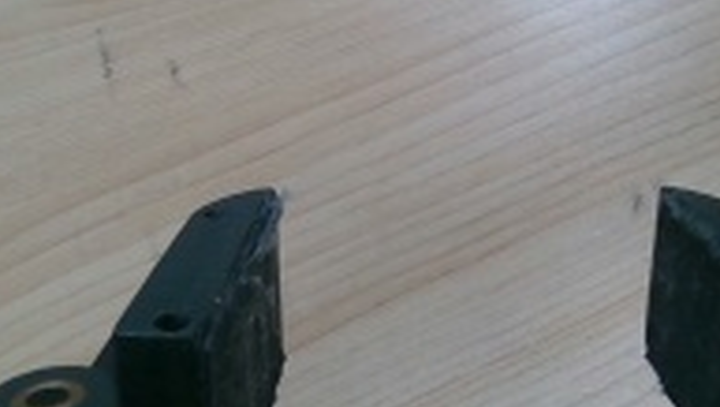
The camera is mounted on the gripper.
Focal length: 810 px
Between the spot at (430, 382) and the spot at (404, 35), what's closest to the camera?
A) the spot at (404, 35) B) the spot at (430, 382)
B) the spot at (430, 382)

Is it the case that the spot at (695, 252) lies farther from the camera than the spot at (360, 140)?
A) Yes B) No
B) No

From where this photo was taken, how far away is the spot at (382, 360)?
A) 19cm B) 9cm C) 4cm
A) 19cm

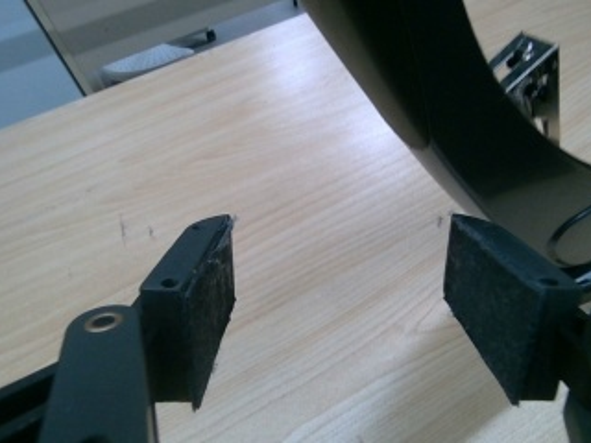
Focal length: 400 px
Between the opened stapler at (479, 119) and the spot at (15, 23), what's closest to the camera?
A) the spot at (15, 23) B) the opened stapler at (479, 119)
B) the opened stapler at (479, 119)

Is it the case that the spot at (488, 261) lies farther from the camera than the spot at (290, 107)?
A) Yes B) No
B) No

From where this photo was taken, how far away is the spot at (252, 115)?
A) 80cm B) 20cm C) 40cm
C) 40cm

